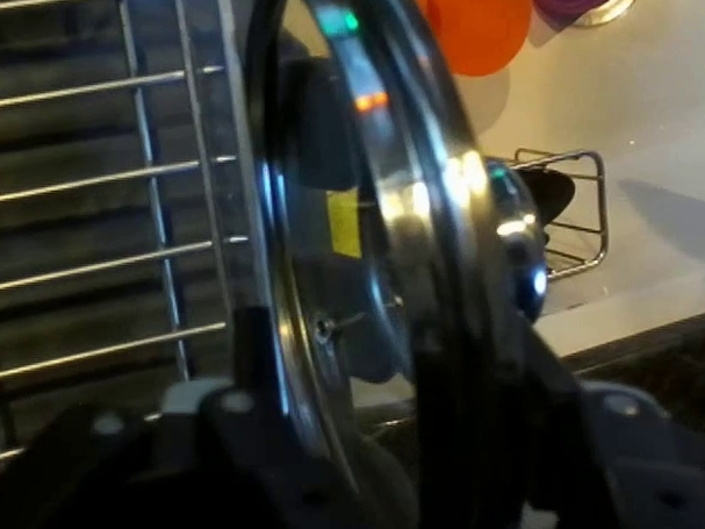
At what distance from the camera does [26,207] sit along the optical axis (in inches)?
11.58

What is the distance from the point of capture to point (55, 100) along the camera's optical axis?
0.292 metres

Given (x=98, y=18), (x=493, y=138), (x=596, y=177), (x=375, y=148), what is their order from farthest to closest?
(x=493, y=138), (x=596, y=177), (x=98, y=18), (x=375, y=148)

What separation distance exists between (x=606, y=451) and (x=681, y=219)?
0.514 metres

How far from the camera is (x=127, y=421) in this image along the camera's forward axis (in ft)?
0.388

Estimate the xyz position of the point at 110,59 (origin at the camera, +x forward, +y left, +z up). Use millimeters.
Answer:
(298, 87, 74)

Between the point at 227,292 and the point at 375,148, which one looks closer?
the point at 375,148

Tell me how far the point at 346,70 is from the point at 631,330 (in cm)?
36.5

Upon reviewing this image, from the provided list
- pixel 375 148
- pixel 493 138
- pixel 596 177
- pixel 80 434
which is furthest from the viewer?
pixel 493 138

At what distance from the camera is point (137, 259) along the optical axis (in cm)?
31.0

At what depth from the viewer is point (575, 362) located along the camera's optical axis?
456 millimetres

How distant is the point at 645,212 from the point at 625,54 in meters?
0.142

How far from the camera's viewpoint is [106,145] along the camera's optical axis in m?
0.303

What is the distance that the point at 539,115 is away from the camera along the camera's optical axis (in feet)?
2.179

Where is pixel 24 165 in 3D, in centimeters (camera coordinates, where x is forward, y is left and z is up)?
(29.2, 11.7, 3.6)

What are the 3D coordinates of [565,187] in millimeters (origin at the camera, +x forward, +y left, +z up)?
(527, -122, 45)

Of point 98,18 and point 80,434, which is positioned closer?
point 80,434

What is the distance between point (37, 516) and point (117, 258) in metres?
0.214

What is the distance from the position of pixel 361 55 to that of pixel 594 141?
565 millimetres

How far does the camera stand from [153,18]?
0.958 ft

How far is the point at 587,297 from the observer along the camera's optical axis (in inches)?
20.14

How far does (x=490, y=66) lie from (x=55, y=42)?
12.87 inches

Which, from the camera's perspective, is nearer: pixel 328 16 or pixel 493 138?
pixel 328 16
